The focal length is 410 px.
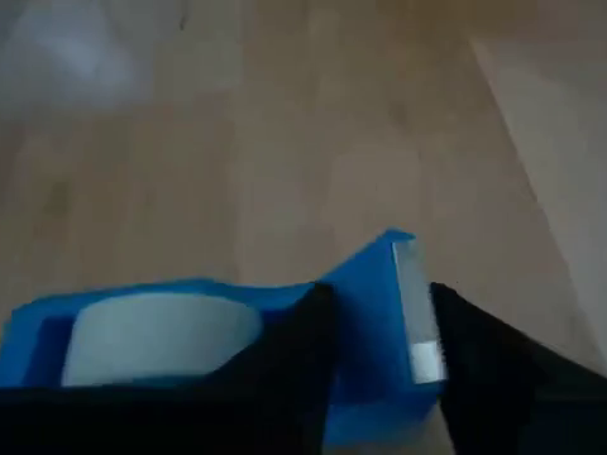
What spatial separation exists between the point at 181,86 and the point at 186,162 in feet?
0.187

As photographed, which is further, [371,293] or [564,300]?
[564,300]

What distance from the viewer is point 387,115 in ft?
0.642

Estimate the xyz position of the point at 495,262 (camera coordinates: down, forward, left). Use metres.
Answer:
(0.013, 0.149, -0.073)

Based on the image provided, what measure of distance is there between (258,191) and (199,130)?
5.4cm

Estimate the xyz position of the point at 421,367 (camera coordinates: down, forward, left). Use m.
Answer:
(0.026, 0.073, -0.022)

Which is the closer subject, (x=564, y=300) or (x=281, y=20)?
(x=564, y=300)

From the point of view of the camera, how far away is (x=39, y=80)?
0.262 meters

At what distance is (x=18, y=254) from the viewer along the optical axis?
0.642ft

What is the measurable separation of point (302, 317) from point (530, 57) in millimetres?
194

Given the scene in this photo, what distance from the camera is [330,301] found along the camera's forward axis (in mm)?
93

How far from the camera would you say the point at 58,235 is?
0.646 ft

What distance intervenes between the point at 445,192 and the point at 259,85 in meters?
0.117

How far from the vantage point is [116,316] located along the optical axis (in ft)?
0.289

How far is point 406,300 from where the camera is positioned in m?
0.081

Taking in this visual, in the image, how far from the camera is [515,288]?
143 mm

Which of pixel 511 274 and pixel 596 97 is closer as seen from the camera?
pixel 511 274

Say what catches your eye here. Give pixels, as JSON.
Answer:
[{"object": "dispenser", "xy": [195, 335]}]
